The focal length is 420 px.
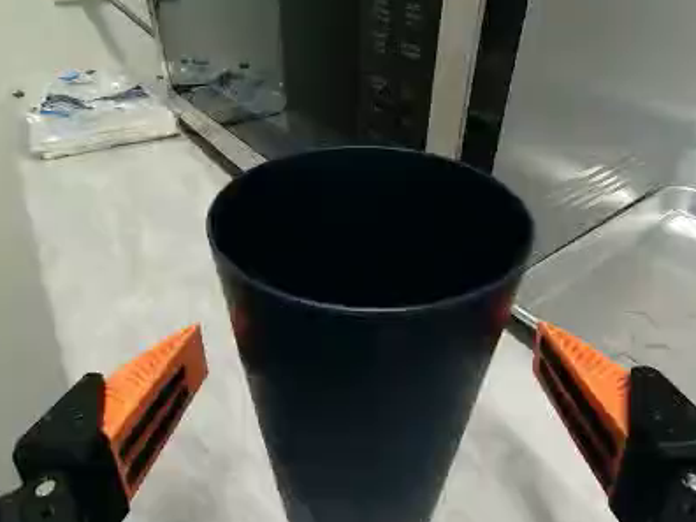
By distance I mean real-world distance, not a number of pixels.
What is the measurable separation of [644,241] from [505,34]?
1.035 feet

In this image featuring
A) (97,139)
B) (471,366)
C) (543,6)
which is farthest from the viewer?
(97,139)

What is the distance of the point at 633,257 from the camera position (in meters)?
0.37

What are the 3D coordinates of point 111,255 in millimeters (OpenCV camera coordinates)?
(-213, -5, 390)

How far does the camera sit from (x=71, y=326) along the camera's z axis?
32.3 centimetres

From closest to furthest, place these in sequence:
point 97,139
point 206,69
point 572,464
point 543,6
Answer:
point 543,6 < point 572,464 < point 206,69 < point 97,139

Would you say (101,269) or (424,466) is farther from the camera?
(101,269)

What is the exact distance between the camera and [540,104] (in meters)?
0.21

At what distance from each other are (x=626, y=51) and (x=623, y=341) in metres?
0.19

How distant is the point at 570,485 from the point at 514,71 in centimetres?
21.2

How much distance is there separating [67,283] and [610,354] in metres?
0.42

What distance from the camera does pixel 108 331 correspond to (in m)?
0.32

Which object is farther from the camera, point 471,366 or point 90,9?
point 90,9

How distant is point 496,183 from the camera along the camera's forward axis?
130 millimetres

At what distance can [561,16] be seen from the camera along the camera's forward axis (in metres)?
0.18

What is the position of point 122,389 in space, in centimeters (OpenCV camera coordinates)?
(-7.2, 4.1, 14.0)

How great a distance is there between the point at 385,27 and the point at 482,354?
17.0cm

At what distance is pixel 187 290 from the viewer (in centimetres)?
35.0

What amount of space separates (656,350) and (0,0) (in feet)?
2.68

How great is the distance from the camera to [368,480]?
0.13 metres

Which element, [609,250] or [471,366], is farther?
[609,250]

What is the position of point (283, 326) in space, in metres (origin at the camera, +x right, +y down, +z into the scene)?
(-0.014, 0.014, 0.094)

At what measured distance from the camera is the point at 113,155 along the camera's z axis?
55.9 cm
